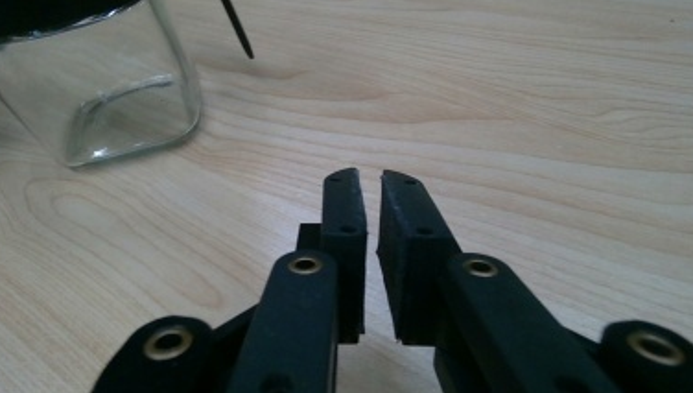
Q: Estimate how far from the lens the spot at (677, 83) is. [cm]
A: 19.3 cm
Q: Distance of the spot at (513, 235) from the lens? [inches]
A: 5.8 in
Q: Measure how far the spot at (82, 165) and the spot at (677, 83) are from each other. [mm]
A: 289 mm
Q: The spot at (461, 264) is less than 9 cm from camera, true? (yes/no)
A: Yes
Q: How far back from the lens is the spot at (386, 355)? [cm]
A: 12.3 cm
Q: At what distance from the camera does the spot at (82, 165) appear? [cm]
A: 18.8 cm
